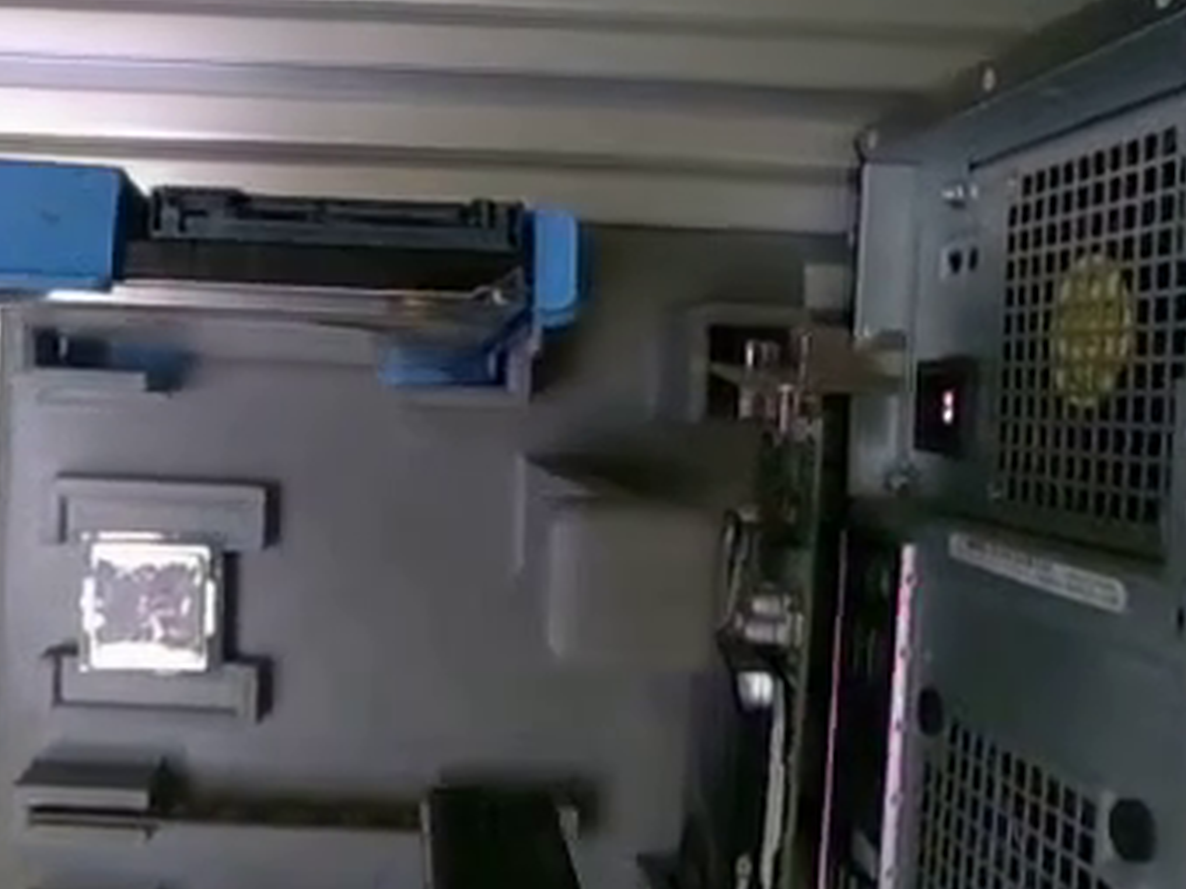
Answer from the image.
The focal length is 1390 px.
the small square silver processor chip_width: 4cm
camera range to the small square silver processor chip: 36cm
